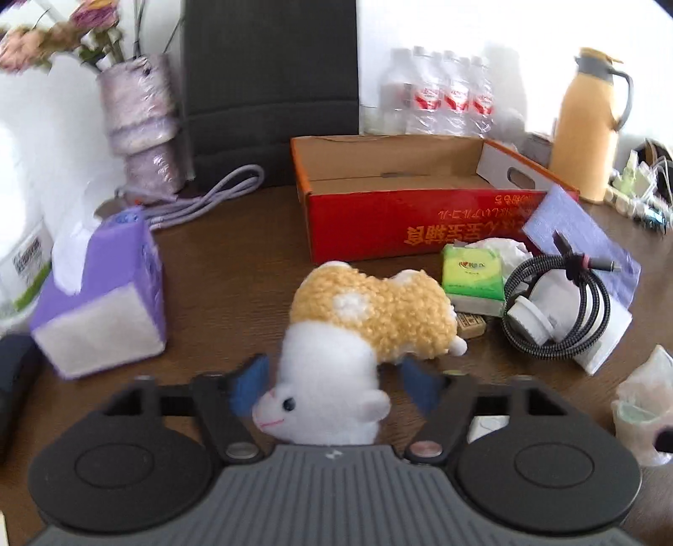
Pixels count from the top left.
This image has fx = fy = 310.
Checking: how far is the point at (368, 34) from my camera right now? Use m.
0.432 metres
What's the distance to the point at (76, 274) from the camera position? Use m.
0.162 metres
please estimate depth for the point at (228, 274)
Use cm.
28.0 centimetres
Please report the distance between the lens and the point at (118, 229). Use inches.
8.3 inches
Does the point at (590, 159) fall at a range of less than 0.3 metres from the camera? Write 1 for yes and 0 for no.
0
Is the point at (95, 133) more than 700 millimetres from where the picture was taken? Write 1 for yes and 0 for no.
0
